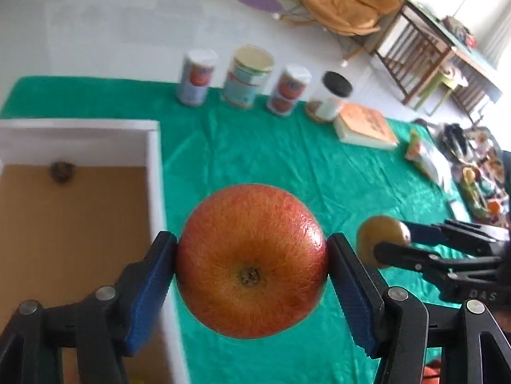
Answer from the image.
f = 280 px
If the aim is to nudge the plastic jar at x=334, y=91 so it ends up further from the red apple, should the gripper contact the plastic jar on its right or left side from the camera's perspective?

left

I want a half-size crop that includes the plastic jar. Which half do I discard, right or left?

left

